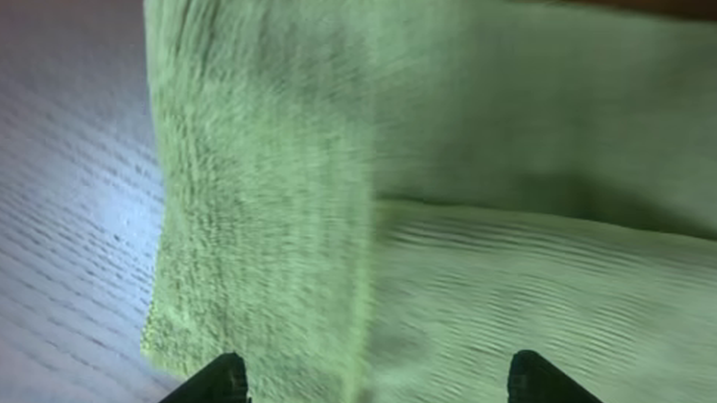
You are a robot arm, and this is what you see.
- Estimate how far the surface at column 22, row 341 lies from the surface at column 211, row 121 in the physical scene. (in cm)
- Roughly 12.0 centimeters
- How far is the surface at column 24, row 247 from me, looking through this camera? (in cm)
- Roughly 17.9 centimeters
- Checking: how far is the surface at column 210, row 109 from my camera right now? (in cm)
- Roughly 16.5 centimeters
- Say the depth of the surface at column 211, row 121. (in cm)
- Roughly 16.6 centimeters
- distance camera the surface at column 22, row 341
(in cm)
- Roughly 19.0 centimeters
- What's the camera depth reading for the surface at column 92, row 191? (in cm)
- Roughly 17.3 centimeters
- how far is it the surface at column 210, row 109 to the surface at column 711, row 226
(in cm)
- Roughly 18.6 centimeters
